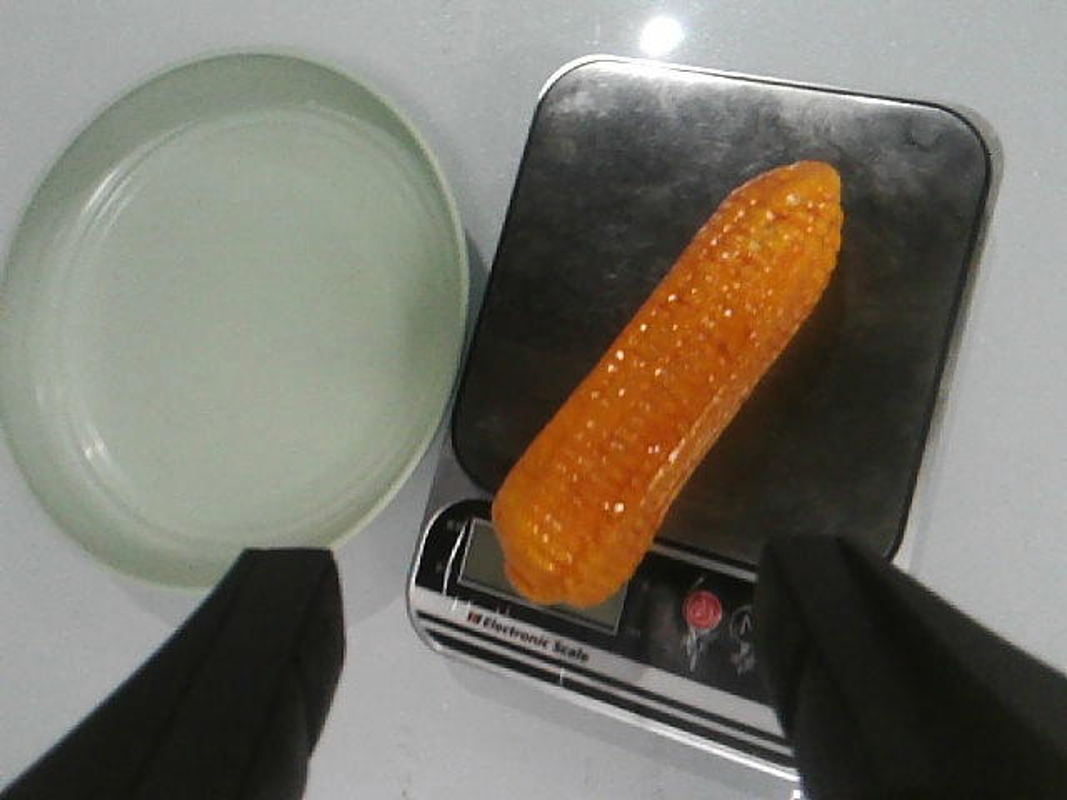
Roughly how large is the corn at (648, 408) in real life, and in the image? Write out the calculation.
Real size ≈ 13.7 cm
Edges: (522, 594), (816, 162)
Size in the image = √((816 − 522)² + (594 − 162)²) = 523 px
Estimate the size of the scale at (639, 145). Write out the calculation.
Real size ≈ 19.8 cm
Edges: (617, 714), (789, 84)
Size in the image = √((789 − 617)² + (714 − 84)²) = 653 px
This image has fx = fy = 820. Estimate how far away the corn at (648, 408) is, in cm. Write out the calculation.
Distance = focal length × real size / size in the image = 820 × 13.7 / 523 = 21.5 cm
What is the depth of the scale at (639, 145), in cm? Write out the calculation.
Distance = focal length × real size / size in the image = 820 × 19.8 / 653 = 24.9 cm
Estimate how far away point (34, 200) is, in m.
0.323
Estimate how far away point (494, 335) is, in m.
0.260
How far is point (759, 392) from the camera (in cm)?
24.0
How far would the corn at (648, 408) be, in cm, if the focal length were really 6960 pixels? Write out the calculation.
Distance = focal length × real size / size in the image = 6960 × 13.7 / 523 = 182.3 cm
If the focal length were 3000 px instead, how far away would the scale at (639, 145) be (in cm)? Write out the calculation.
Distance = focal length × real size / size in the image = 3000 × 19.8 / 653 = 91.0 cm
